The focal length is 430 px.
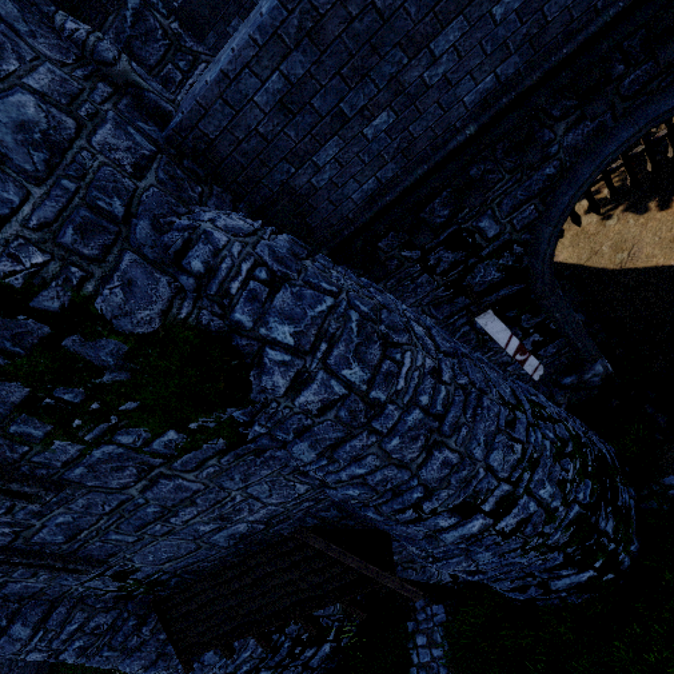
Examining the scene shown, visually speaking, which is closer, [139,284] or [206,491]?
[139,284]

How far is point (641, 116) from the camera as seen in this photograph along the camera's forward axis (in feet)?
18.9

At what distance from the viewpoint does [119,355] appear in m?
4.03

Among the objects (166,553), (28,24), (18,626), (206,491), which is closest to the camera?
(28,24)

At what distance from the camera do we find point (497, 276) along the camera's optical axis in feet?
26.1

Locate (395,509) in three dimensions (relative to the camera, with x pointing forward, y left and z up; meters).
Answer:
(6.19, -0.88, -2.52)

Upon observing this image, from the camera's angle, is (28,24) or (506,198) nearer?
(28,24)

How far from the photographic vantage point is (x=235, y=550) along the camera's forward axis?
7.91 m

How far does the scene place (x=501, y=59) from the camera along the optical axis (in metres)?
4.90

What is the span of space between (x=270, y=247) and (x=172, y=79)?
5565 mm

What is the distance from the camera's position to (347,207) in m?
6.18

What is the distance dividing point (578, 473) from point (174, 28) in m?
10.4

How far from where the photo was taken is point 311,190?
596 centimetres

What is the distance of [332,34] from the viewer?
4.67 m

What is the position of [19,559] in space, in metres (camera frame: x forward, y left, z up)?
(6.90, 4.77, -3.38)

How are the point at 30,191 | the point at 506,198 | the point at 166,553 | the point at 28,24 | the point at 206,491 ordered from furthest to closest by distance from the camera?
1. the point at 166,553
2. the point at 506,198
3. the point at 206,491
4. the point at 28,24
5. the point at 30,191

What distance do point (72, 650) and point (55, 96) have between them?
10374 mm

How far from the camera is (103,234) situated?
151 inches

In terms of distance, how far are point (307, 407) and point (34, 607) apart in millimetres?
7964

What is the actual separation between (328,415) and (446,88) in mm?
4177

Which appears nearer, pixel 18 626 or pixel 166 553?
pixel 166 553

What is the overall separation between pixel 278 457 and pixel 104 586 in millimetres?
5688

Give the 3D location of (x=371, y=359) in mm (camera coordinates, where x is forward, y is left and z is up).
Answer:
(4826, -413, -257)
